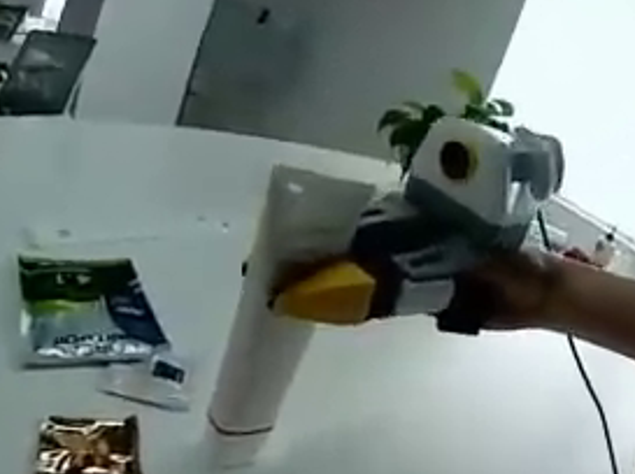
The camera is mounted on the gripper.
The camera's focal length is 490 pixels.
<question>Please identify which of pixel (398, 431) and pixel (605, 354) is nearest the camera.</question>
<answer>Pixel (398, 431).</answer>
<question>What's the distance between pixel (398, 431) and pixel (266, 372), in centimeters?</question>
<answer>Approx. 17.2 centimetres.</answer>
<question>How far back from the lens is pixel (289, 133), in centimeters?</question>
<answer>Approx. 324.9 centimetres.</answer>
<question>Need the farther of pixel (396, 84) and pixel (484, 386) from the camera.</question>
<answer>Pixel (396, 84).</answer>
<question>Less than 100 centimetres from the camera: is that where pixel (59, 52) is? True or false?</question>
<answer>False.</answer>
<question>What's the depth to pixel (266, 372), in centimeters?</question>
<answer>Approx. 25.0 centimetres.</answer>
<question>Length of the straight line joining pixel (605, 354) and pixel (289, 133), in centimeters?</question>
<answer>Approx. 272.1 centimetres.</answer>
